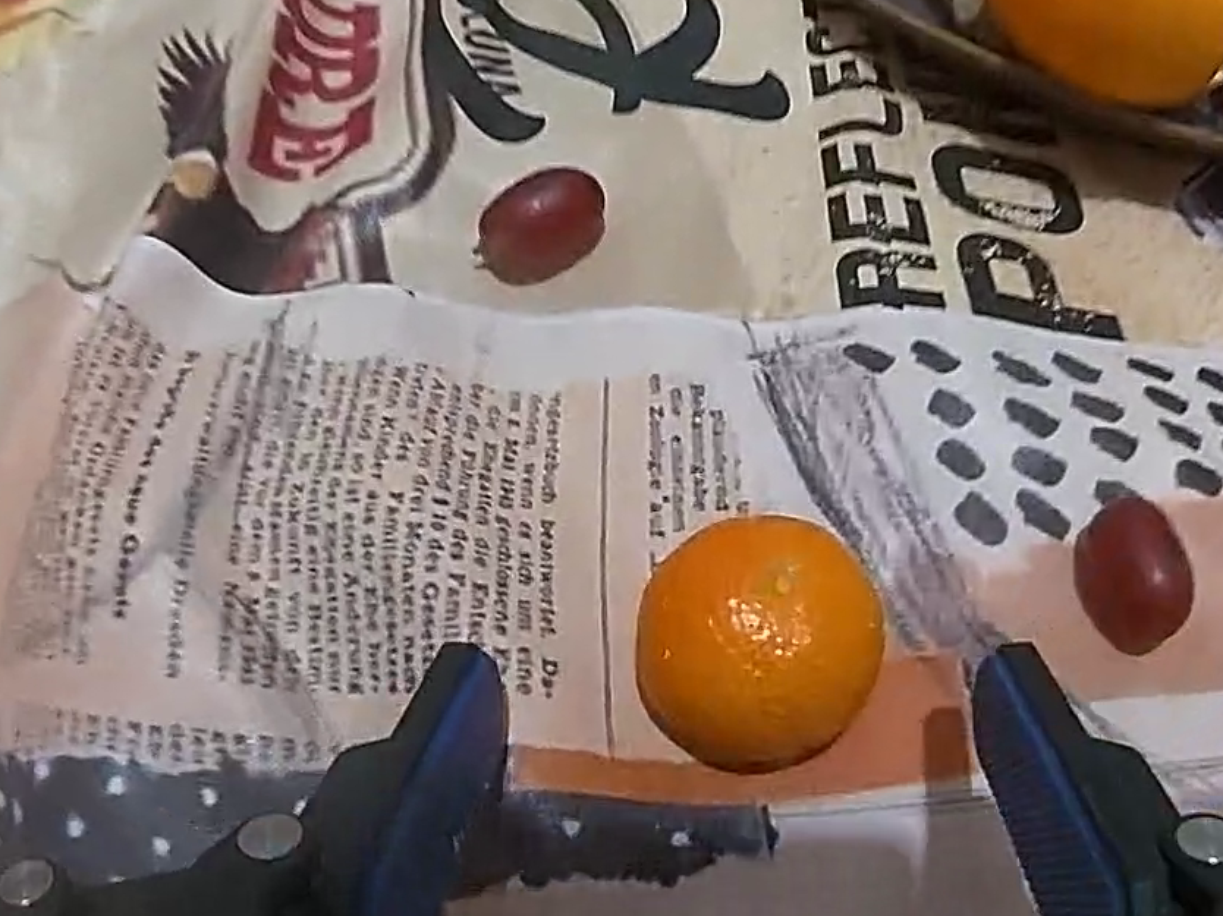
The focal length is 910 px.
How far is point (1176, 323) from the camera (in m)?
0.20
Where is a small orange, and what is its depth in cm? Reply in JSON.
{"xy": [761, 642], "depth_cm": 12.3}
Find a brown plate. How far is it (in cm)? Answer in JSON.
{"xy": [1091, 100], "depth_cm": 19.8}
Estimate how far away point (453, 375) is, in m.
0.17
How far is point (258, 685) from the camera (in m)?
0.13
